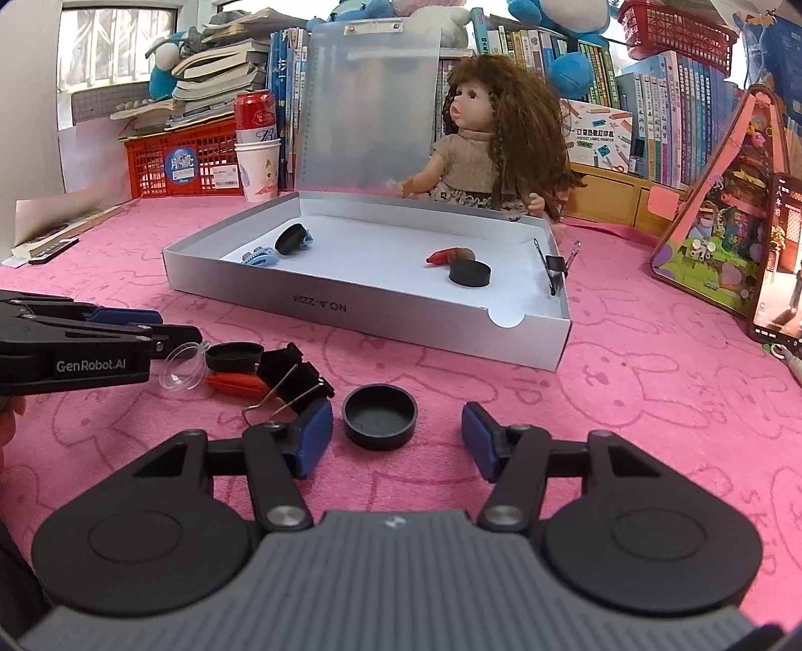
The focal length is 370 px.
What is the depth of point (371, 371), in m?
0.20
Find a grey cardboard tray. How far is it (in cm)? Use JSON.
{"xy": [361, 313], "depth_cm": 22.5}
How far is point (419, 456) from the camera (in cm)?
15.6
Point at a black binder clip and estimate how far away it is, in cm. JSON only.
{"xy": [287, 372], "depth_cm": 15.9}
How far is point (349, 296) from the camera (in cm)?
22.1
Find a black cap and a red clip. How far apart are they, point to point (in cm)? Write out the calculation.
Black cap: at (380, 417), depth: about 16.4 cm
Red clip: at (235, 385), depth: about 17.4 cm
Offset in the image plane: about 7.5 cm
Depth offset = 17.4 - 16.4 = 1.0 cm
Distance = sqrt(offset in the image plane^2 + depth offset^2) = sqrt(7.5^2 + 1.0^2) = 7.6 cm
